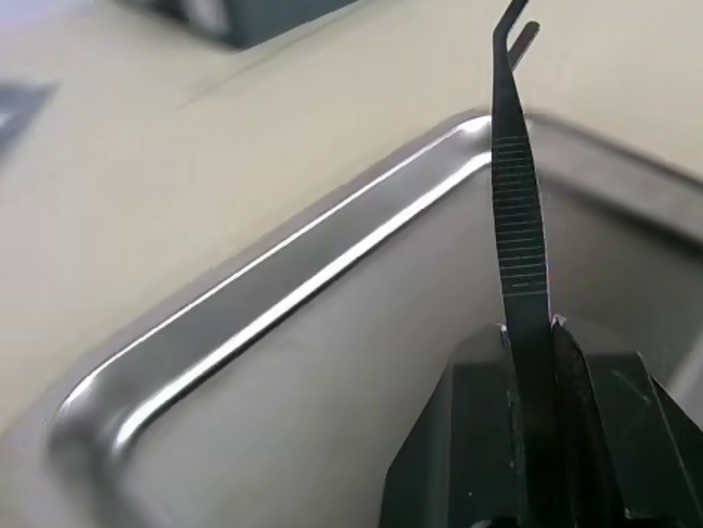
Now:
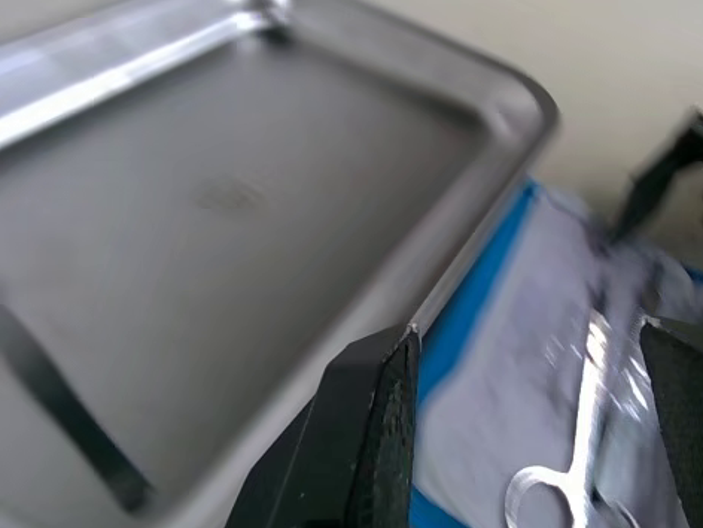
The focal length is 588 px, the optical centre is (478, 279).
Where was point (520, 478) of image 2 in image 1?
out of view
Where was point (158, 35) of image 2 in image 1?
[413, 183]
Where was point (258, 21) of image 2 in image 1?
[495, 155]
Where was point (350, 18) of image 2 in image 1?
[584, 152]
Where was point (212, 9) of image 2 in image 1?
[457, 151]
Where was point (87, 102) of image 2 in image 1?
[356, 255]
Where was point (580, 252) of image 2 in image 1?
out of view
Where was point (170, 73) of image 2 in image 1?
[421, 218]
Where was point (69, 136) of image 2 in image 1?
[342, 290]
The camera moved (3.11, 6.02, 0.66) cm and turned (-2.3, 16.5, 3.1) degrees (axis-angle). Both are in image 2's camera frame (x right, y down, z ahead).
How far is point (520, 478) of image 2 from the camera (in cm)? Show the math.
Same point in image 1: out of view, so can't triangulate
Estimated depth ≈ 17.7 cm
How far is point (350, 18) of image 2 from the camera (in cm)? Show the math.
Same point in image 1: (584, 152)
Lens distortion: small
With the camera's turn undone = (584, 152) rotated by (2.3, -16.5, -3.1) degrees = (406, 127)
Disparity in y = 127 − 18 = 109 px
Pixels from centre = 127 − 279 = -152 px
Depth = (focal length × move down − pixels from centre × move ahead) ÷ disparity = (588 × 6.02 − (-152) × 0.66) ÷ 109 = (3539.76 − (-100.32)) ÷ 109 = 3640.08 ÷ 109 = 33.4 cm
